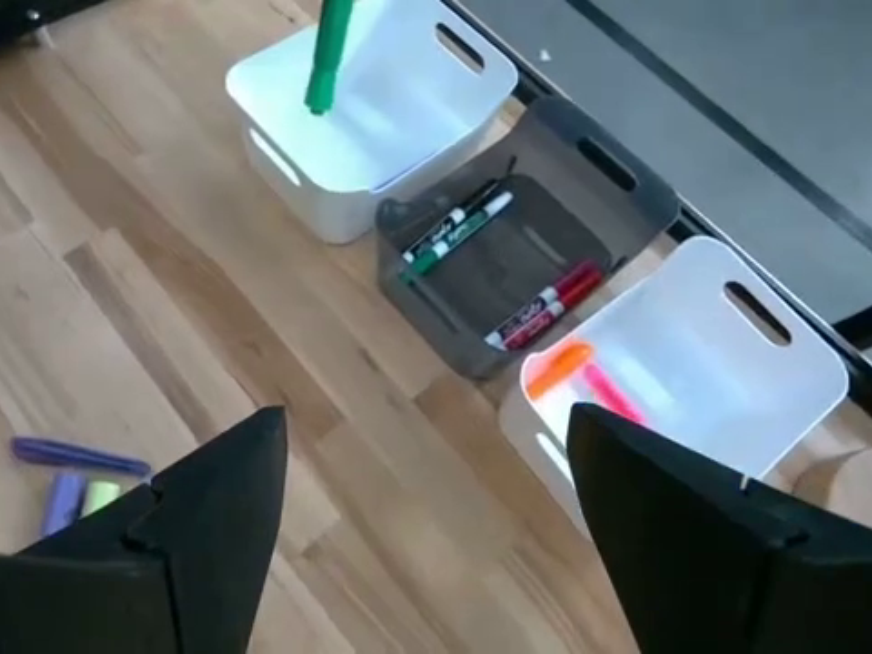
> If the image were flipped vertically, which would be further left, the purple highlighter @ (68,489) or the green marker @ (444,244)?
The purple highlighter.
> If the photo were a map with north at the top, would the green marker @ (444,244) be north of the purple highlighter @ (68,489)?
Yes.
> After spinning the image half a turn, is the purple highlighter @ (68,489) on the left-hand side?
No.
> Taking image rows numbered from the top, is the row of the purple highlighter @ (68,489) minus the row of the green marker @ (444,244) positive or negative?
Positive.
